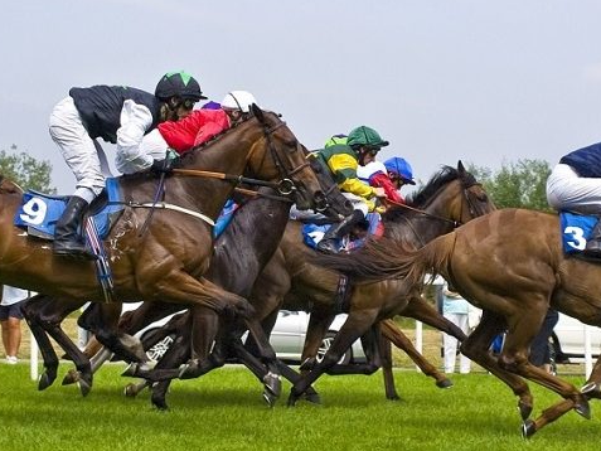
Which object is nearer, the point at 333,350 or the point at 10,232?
the point at 10,232

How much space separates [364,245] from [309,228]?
172cm

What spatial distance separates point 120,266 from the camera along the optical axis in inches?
366

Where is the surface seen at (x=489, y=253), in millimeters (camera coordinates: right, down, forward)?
(1306, 196, 9524)

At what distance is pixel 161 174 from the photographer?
9.61 metres

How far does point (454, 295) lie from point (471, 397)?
336 centimetres

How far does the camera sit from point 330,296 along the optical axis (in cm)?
1184

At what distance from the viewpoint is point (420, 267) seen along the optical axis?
383 inches

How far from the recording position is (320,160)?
34.2 ft

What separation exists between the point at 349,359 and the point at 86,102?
403 cm

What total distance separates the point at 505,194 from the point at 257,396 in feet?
74.5

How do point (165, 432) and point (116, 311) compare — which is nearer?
point (165, 432)

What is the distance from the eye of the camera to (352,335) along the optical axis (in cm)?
1145

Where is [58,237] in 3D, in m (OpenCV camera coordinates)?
(-1.58, 0.08, 9.12)

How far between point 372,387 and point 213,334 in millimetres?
3724

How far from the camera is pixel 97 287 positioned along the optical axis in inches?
368

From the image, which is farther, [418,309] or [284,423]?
[418,309]

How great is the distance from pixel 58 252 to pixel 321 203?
6.12 feet

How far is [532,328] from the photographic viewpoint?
9.48 metres

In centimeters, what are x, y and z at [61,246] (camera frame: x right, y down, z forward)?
(-156, 14, 911)

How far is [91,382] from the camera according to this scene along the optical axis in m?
11.3
